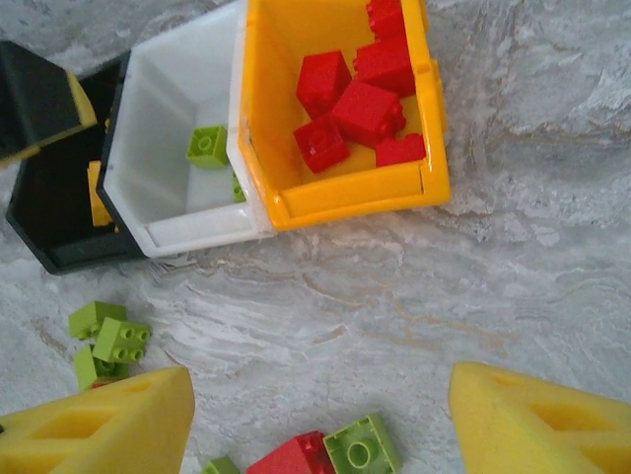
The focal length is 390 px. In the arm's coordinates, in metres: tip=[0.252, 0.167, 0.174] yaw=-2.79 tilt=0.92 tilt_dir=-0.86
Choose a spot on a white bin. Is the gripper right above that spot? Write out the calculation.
White bin: at (175, 206)
Where the gripper would land: (434, 391)
Offset right in the image ≈ -0.201 m
Offset up in the image ≈ 0.157 m
Image right, in the arm's axes = (cos(yaw), sin(yaw)) = (cos(-2.79), sin(-2.79)) = (-0.939, -0.344)
Image up, in the arm's axes = (-sin(yaw), cos(yaw)) = (0.344, -0.939)
Move = offset right · image right + offset up · image up = -0.201 · (-0.939, -0.344) + 0.157 · (0.344, -0.939) = (0.243, -0.078) m
Goal = tip + move = (0.252, 0.167) + (0.243, -0.078) = (0.495, 0.089) m
Distance to move = √(0.243² + (-0.078)²) = 0.255 m
Lined up (within 0.02 m)? 0.255 ≥ 0.02, so no
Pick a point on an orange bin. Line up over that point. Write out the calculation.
Orange bin: at (286, 30)
Where the gripper would land: (434, 391)
Offset right in the image ≈ -0.070 m
Offset up in the image ≈ 0.270 m
Image right, in the arm's axes = (cos(yaw), sin(yaw)) = (cos(-2.79), sin(-2.79)) = (-0.939, -0.344)
Image up, in the arm's axes = (-sin(yaw), cos(yaw)) = (0.344, -0.939)
Move = offset right · image right + offset up · image up = -0.070 · (-0.939, -0.344) + 0.270 · (0.344, -0.939) = (0.159, -0.229) m
Goal = tip + move = (0.252, 0.167) + (0.159, -0.229) = (0.411, -0.062) m
Distance to move = √(0.159² + (-0.229)²) = 0.279 m
Lined up already (within 0.02 m)? 0.279 ≥ 0.02, so no
